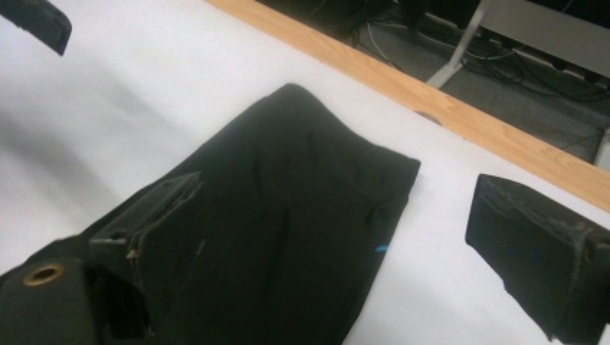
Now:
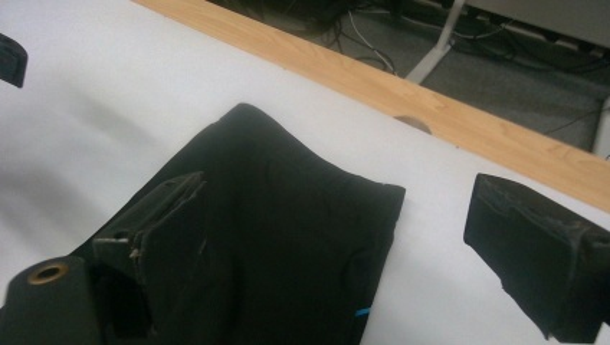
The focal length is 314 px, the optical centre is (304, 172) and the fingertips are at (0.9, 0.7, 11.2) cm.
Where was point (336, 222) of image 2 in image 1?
[364, 181]
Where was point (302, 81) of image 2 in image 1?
[337, 73]
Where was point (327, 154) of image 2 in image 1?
[358, 129]
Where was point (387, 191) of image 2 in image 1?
[406, 162]
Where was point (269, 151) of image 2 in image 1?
[312, 122]
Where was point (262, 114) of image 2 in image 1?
[307, 93]
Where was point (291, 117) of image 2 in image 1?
[327, 100]
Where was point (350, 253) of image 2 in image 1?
[374, 203]
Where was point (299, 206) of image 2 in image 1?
[335, 166]
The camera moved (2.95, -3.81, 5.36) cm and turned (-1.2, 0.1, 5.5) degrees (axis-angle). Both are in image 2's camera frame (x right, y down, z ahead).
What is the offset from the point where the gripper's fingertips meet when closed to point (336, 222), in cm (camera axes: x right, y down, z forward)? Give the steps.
Same point in image 1: (364, 181)
Lens distortion: small
Without the rotation = (364, 181) rotated by (1.2, -0.1, -5.5) degrees = (364, 169)
Shift in y = 169 - 222 = -53 px
Pixels from centre = 169 - 172 = -3 px
Depth = (focal length * move down - pixels from centre * move ahead) / shift = (314 * (-3.81) - (-3) * 5.36) / (-53) = (-1196.34 - (-16.08)) / (-53) = -1180.26 / (-53) = 22.3 cm
Right of the camera = (x - centre x) * depth / focal length = (336 - 304) * 22.3 / 314 = 2.3 cm
Down from the camera = (y - centre y) * depth / focal length = (222 - 172) * 22.3 / 314 = 3.6 cm
Offset = (right, down, depth) - fingertips = (2.3, 3.6, 22.3) - (0.9, 0.7, 11.2) = (1.4, 2.9, 11.1) cm
Between the fingers? no
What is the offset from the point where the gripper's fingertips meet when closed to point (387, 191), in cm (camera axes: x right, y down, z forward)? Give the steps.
Same point in image 1: (406, 162)
Lens distortion: small
Without the rotation = (406, 162) rotated by (1.2, -0.1, -5.5) degrees = (404, 146)
Shift in y = 146 - 191 = -45 px
Pixels from centre = 146 - 172 = -26 px
Depth = (focal length * move down - pixels from centre * move ahead) / shift = (314 * (-3.81) - (-26) * 5.36) / (-45) = (-1196.34 - (-139.36)) / (-45) = -1056.98 / (-45) = 23.5 cm
Right of the camera = (x - centre x) * depth / focal length = (387 - 304) * 23.5 / 314 = 6.2 cm
Down from the camera = (y - centre y) * depth / focal length = (191 - 172) * 23.5 / 314 = 1.4 cm
Offset = (right, down, depth) - fingertips = (6.2, 1.4, 23.5) - (0.9, 0.7, 11.2) = (5.3, 0.7, 12.3) cm
Between the fingers? no
